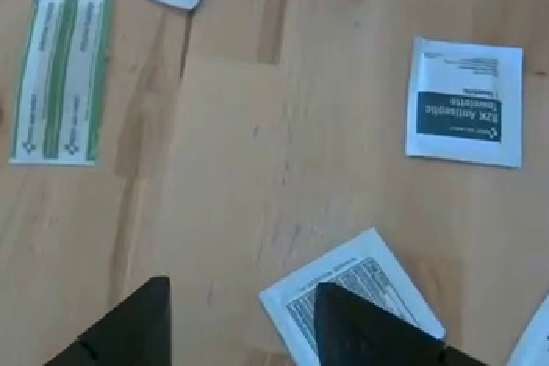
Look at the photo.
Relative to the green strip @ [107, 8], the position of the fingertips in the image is lower.
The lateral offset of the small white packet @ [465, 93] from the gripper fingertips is 10.7 cm to the right.
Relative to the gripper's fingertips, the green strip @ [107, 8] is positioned 5.8 cm to the left, 6.5 cm up and 16.9 cm forward.
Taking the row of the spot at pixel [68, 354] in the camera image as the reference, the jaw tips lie above it.
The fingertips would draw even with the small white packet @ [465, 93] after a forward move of 13.4 cm.
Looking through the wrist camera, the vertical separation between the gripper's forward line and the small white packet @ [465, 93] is 2.9 cm up.
